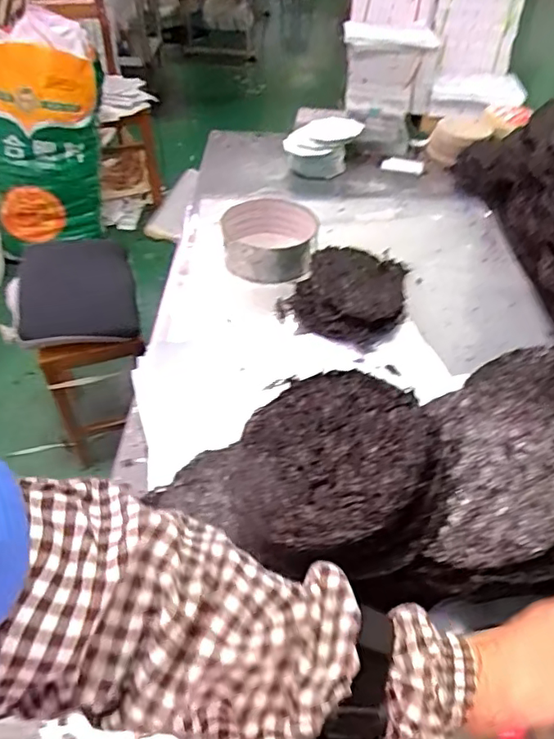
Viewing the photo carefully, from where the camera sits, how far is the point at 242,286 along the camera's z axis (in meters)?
1.169

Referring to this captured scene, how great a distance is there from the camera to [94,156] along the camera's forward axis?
206.1cm

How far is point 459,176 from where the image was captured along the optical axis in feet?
4.880

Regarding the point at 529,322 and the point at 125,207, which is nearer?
the point at 529,322

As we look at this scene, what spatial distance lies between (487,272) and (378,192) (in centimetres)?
41.8

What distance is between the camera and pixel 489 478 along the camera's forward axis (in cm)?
55.3

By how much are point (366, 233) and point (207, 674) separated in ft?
3.664

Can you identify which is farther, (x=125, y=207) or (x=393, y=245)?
(x=125, y=207)

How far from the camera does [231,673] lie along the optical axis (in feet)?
0.925

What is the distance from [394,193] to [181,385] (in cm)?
86.0

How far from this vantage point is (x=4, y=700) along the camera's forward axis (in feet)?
0.864

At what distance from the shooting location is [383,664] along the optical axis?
30.5 cm

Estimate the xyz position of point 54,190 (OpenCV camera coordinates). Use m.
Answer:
(-0.785, -0.635, 2.074)

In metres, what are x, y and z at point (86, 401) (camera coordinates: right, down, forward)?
(-0.597, 0.101, 1.823)

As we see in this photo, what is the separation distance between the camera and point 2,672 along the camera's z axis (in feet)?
0.826

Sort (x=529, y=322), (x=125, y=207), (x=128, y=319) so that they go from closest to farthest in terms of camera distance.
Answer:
(x=529, y=322) < (x=128, y=319) < (x=125, y=207)

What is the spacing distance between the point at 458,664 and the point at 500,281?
3.314 feet

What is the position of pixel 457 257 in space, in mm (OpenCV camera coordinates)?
(401, -248, 1240)

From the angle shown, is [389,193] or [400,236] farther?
[389,193]

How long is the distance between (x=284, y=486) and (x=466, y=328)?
2.211 feet

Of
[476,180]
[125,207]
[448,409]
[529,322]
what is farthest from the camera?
[125,207]

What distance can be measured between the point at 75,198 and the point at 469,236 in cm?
144.2

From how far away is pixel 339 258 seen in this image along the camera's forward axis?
1.071m
